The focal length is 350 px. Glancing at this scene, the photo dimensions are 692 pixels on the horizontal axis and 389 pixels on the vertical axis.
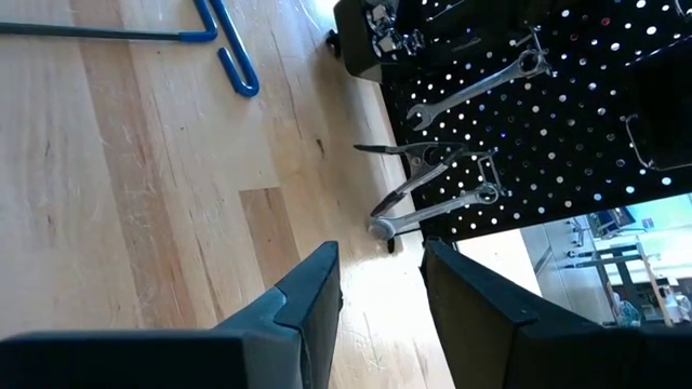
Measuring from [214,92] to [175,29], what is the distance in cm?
5.5

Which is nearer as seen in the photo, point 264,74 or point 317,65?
point 264,74

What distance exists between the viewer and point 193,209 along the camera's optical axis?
0.801 ft

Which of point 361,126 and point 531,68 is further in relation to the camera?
point 361,126

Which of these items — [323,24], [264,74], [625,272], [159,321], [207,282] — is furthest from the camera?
[625,272]

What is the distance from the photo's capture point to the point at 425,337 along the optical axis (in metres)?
0.423

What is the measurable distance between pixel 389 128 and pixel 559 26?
238mm

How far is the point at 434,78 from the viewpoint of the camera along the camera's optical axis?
40.9cm

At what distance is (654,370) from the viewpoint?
1.40 inches

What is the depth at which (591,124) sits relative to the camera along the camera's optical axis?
31.5 cm

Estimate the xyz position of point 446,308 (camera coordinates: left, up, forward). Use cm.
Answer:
(-2.3, -2.8, 8.7)

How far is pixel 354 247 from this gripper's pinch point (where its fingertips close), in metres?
0.261

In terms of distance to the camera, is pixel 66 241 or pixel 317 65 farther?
pixel 317 65

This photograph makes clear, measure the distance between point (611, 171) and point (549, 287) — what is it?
3929 millimetres

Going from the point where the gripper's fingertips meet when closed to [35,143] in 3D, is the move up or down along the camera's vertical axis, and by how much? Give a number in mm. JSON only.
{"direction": "up", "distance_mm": 47}

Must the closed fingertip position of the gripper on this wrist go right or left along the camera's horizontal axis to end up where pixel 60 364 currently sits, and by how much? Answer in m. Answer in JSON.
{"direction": "left", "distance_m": 0.040}

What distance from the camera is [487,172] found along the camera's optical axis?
1.232 ft

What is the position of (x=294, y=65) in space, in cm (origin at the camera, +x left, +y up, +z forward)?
(6.2, 14.2, 37.7)

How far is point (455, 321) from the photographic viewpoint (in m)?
0.081

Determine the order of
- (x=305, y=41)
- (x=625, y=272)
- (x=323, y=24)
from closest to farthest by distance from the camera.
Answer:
(x=305, y=41), (x=323, y=24), (x=625, y=272)

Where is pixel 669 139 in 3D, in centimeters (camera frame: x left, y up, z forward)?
(-20.5, 3.7, 22.4)

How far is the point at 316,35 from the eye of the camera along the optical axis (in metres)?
0.424

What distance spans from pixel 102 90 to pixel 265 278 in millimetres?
169

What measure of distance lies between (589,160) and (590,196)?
33 millimetres

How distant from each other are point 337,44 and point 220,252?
1.029 feet

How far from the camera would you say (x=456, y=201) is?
353 mm

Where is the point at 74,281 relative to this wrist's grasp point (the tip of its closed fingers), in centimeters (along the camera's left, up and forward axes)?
(15.7, -2.6, 7.3)
